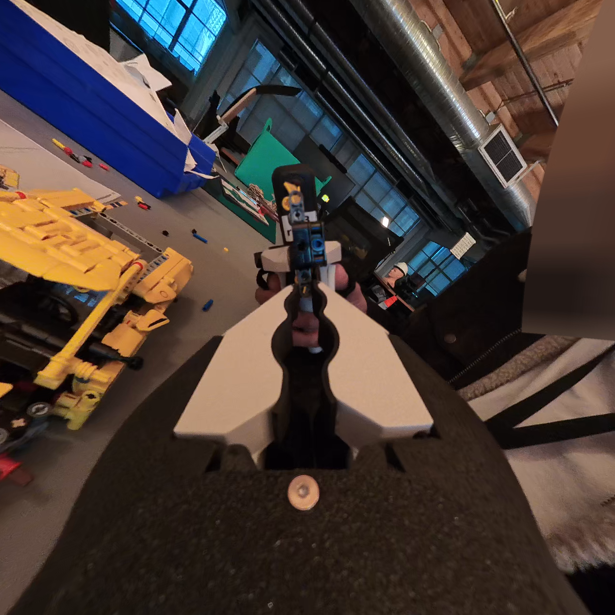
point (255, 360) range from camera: 8.4 cm.
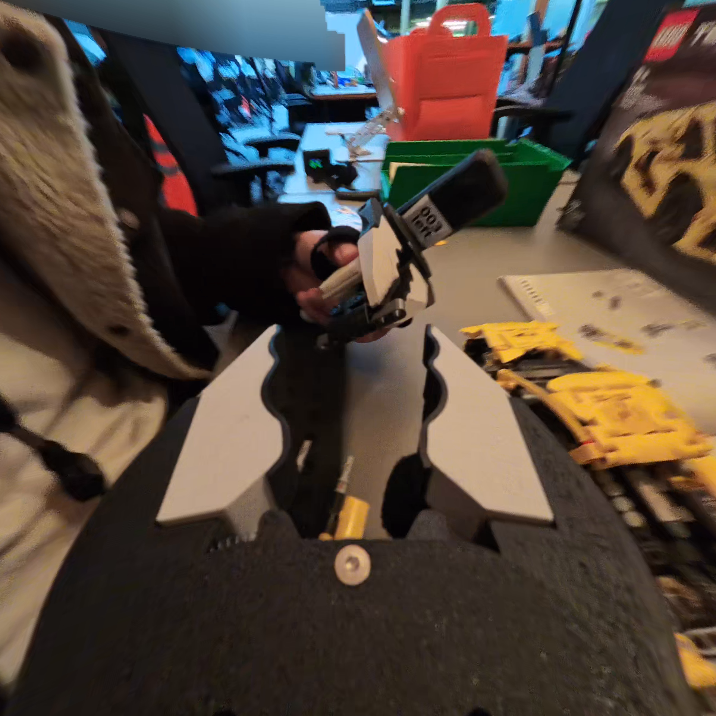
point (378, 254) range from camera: 17.0 cm.
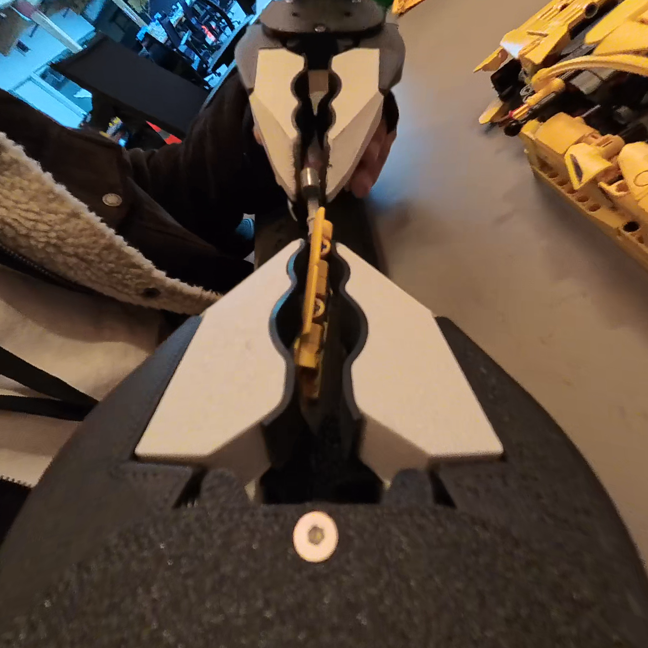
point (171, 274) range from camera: 32.7 cm.
